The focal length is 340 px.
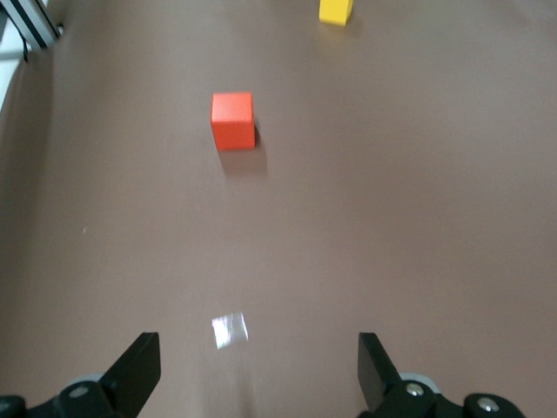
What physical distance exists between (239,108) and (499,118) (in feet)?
1.18

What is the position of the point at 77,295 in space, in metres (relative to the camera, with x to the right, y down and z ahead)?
(-0.202, 0.082, 0.331)

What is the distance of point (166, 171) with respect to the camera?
0.41 meters

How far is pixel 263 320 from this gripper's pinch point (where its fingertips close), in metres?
0.16

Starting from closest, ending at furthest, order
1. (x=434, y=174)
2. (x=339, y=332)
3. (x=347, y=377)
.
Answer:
1. (x=347, y=377)
2. (x=339, y=332)
3. (x=434, y=174)

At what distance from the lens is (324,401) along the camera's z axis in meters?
0.28

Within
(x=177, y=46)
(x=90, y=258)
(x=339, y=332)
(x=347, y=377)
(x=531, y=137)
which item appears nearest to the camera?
(x=347, y=377)

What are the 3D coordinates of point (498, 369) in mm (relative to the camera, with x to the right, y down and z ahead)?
(193, 140, 297)

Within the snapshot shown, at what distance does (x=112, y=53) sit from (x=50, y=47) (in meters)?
0.10

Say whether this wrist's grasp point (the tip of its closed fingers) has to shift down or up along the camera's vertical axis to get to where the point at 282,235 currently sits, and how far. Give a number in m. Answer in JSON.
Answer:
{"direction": "up", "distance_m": 0.037}

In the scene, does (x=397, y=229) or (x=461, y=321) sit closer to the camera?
(x=461, y=321)

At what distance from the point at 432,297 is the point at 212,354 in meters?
0.22

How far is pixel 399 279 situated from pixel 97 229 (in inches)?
12.91

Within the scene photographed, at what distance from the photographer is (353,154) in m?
0.43

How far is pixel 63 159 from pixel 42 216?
84mm

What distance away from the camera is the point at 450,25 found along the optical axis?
592mm

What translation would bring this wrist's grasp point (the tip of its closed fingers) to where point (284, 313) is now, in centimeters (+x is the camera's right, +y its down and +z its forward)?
(1.3, 3.4, 15.9)

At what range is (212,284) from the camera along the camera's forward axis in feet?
1.11

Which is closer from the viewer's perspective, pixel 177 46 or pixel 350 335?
pixel 350 335

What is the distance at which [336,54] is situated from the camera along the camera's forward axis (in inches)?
21.45

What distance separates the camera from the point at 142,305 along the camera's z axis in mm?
327

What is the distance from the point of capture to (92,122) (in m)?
0.46

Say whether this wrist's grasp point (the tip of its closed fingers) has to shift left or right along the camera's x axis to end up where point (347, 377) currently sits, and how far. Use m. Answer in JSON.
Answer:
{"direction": "right", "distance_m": 0.068}

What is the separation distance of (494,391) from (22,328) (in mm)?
430

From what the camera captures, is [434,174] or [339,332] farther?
[434,174]

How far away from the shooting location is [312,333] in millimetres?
314

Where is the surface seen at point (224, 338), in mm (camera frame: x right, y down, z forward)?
(-52, 116, 311)
